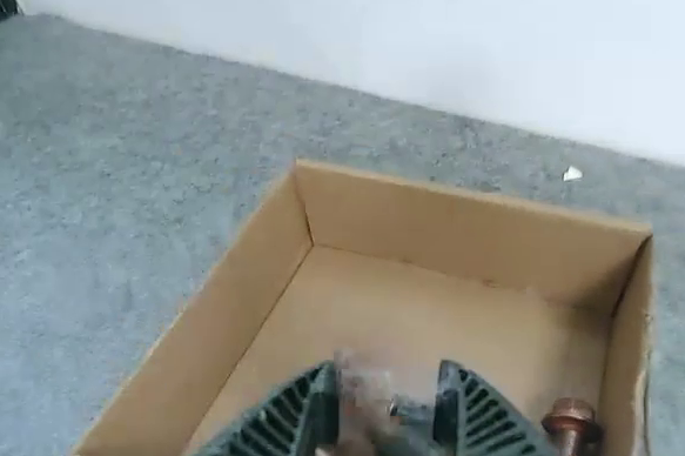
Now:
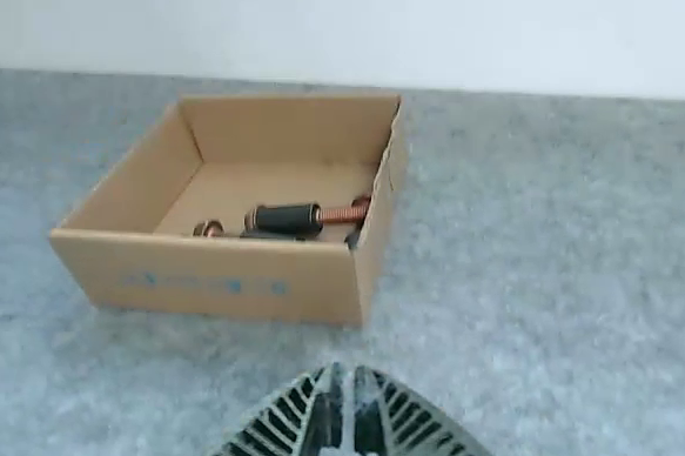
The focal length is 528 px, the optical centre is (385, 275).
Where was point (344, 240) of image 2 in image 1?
out of view
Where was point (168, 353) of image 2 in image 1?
out of view
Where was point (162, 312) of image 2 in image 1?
out of view
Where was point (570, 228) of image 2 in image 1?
out of view
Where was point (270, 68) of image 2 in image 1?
[413, 85]
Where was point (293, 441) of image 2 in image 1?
on the gripper
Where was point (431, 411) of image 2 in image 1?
on the gripper
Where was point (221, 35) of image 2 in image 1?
[354, 33]
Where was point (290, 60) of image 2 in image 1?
[443, 79]
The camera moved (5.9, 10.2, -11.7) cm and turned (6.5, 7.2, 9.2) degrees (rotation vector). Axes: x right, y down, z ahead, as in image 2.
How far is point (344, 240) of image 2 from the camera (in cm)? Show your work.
In image 1: out of view, so can't triangulate
Depth ≈ 30.2 cm
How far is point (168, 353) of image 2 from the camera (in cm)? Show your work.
In image 1: out of view, so can't triangulate
Depth ≈ 25.8 cm
